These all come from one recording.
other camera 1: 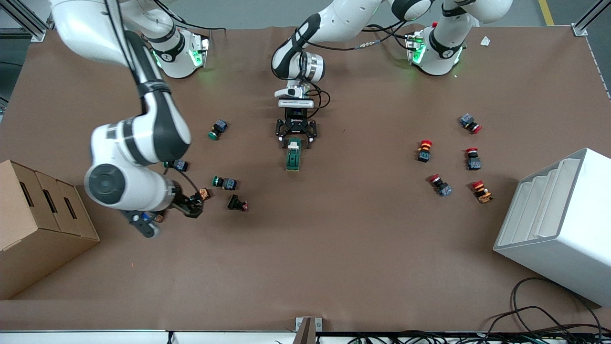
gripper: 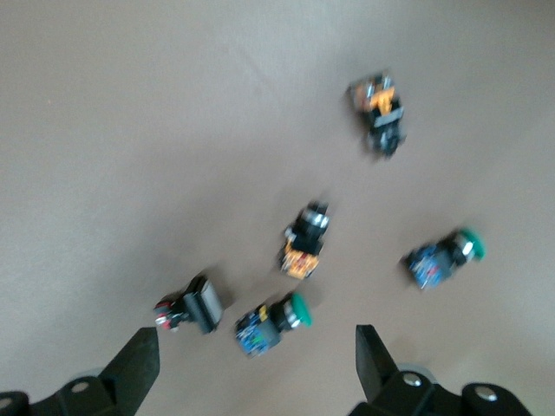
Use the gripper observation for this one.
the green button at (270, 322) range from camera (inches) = 13.7
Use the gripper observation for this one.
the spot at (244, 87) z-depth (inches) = 12.3
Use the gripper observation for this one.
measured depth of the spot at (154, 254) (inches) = 13.5
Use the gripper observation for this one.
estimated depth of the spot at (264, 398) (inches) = 16.0
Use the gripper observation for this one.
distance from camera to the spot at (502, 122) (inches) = 13.9
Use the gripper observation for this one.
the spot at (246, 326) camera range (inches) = 13.8
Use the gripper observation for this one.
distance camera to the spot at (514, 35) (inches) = 13.0
